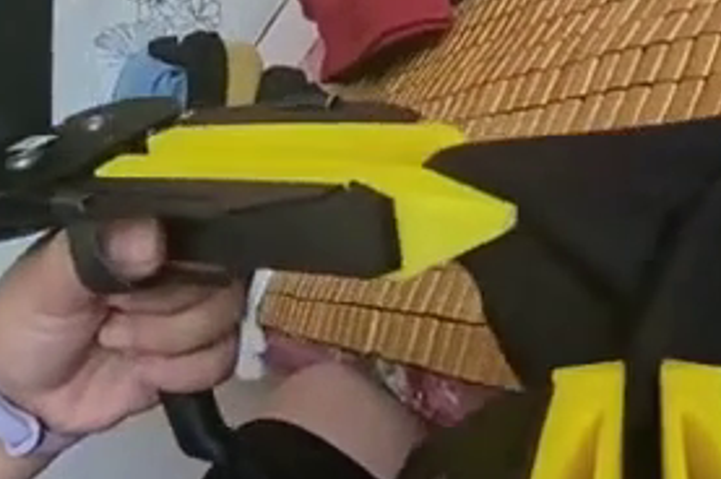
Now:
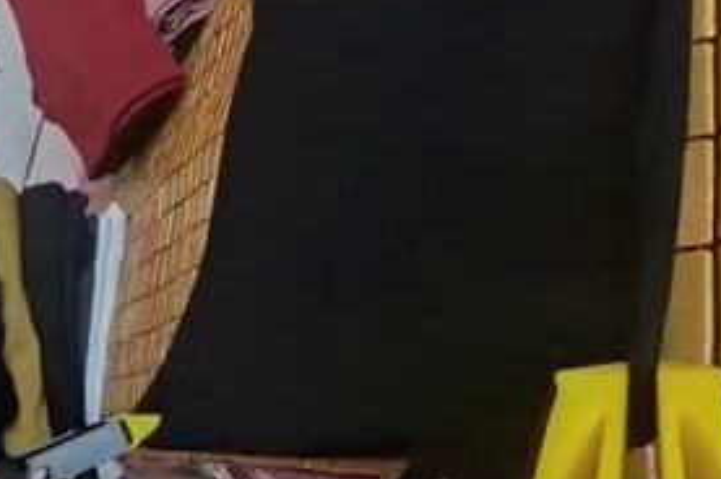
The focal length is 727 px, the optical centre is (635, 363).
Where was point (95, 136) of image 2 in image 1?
[350, 46]
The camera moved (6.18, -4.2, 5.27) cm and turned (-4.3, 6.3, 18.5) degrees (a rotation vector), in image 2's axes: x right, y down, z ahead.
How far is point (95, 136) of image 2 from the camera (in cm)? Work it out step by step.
In image 1: (350, 46)
Lens distortion: too large to triangulate
Depth by eye ≈ 62.7 cm
